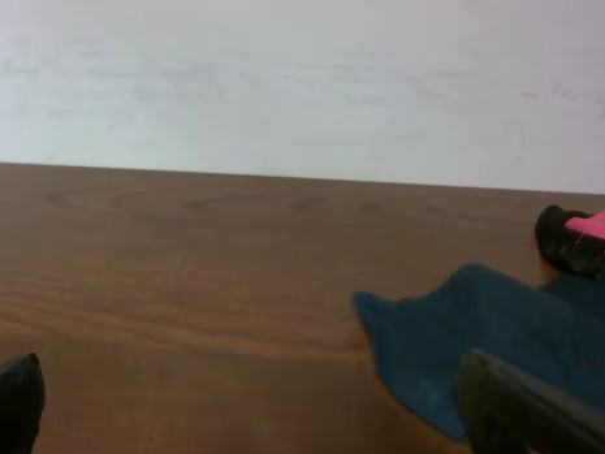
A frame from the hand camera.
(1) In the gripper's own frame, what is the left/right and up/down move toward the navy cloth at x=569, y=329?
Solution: 229 millimetres right, then 115 millimetres down
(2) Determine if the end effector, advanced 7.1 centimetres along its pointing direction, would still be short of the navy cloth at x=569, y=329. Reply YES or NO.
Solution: YES
